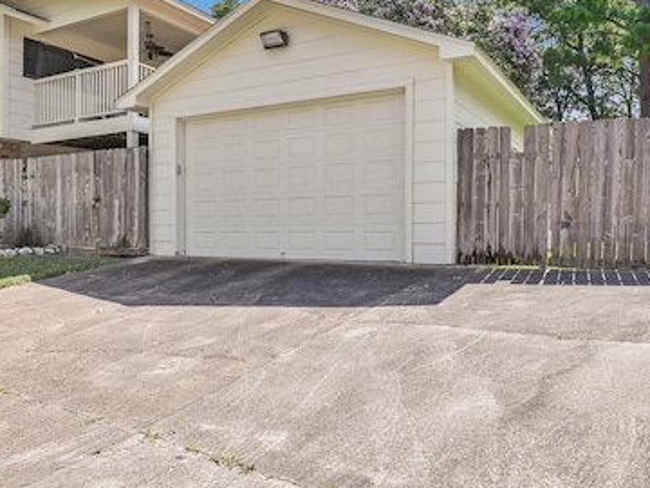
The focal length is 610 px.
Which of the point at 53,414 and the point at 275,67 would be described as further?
the point at 275,67

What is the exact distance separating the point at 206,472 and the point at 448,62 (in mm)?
6282

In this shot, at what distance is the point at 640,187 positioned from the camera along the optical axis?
23.6 feet

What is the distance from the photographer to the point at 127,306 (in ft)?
20.4

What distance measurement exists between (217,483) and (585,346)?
2.61 meters

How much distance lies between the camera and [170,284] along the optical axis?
23.8 ft

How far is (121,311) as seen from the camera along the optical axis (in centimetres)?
596

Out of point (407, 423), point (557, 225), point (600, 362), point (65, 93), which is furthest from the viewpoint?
point (65, 93)

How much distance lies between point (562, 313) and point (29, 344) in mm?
4302

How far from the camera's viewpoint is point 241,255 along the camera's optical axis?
923 centimetres

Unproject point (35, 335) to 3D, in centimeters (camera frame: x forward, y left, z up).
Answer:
(521, 252, -79)

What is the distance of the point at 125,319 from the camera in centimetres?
564

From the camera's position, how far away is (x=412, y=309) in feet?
17.6

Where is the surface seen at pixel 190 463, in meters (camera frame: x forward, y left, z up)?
(2.71, 0.60, -0.97)

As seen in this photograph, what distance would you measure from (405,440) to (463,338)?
1666 millimetres

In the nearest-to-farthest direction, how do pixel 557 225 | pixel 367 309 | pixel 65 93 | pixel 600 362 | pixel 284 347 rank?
pixel 600 362, pixel 284 347, pixel 367 309, pixel 557 225, pixel 65 93

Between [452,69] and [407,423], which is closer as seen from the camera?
[407,423]

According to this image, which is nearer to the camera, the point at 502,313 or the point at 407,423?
the point at 407,423

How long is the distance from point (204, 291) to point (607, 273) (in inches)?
175

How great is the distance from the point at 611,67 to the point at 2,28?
20510 mm

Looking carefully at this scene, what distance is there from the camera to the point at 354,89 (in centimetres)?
817

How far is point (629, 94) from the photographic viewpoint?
996 inches

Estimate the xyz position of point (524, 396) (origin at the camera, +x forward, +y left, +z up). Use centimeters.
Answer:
(324, -102, -78)
